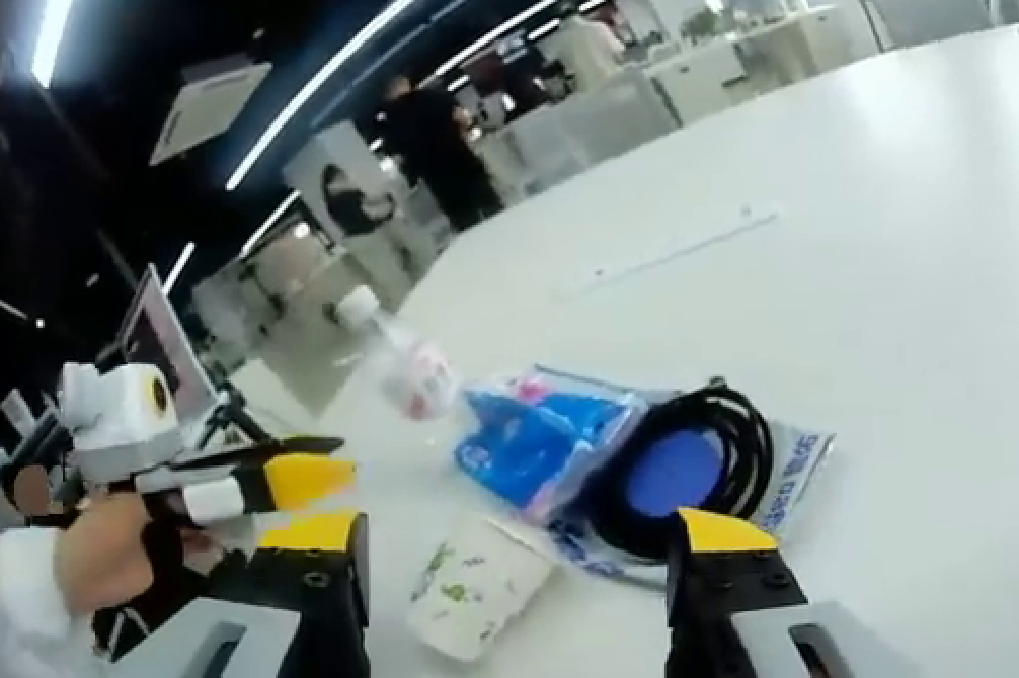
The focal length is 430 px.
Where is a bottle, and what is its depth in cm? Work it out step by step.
Position in the image: (414, 377)
Endpoints: (340, 301), (449, 410)
Apparent span = √((449 − 340)² + (410 − 301)²) = 154 px
True span ≈ 12.2 cm
Distance = focal length × true span ÷ apparent span = 430 × 12.2 ÷ 154 = 34.1 cm
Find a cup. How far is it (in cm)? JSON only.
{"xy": [481, 577], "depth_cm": 19.6}
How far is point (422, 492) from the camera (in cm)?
36.9
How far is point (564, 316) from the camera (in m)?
0.49
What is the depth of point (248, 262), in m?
4.47
